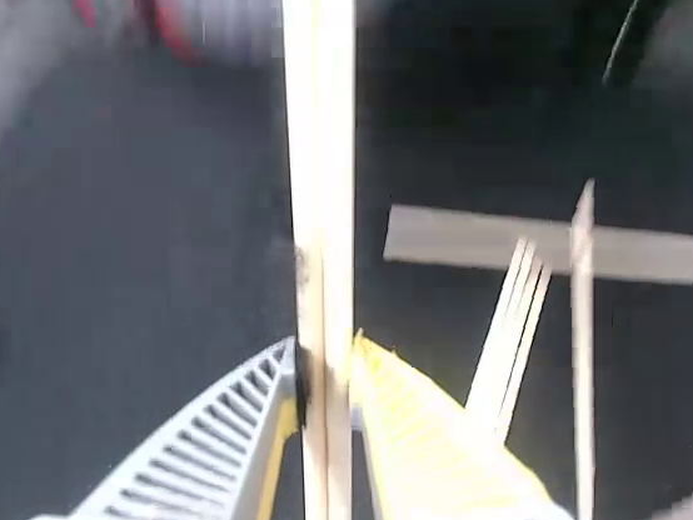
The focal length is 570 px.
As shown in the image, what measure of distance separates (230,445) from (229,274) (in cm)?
31.4

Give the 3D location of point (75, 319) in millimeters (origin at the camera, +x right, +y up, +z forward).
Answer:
(-188, -41, 394)

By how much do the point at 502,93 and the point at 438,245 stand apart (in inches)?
6.34

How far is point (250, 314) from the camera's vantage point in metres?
0.380

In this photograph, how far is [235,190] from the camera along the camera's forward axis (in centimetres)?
44.4

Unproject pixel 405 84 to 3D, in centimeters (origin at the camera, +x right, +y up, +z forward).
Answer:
(5.1, 15.0, 48.7)

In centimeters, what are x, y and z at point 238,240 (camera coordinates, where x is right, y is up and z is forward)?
(-7.9, 1.4, 41.6)

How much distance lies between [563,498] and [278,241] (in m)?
0.240

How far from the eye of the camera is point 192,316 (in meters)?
0.384

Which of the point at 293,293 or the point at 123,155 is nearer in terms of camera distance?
the point at 293,293

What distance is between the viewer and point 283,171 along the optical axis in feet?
1.478

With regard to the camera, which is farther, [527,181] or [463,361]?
[527,181]

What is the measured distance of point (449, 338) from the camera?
354mm

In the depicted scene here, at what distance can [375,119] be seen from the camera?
47.0 centimetres

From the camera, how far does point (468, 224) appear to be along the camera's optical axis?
1.312 feet

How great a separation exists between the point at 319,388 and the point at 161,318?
284mm

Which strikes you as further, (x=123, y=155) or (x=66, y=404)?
(x=123, y=155)

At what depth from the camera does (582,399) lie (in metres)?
0.324

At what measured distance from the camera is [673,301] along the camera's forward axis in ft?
1.150

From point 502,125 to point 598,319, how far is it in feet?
0.575

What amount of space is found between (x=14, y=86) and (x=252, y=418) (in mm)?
586
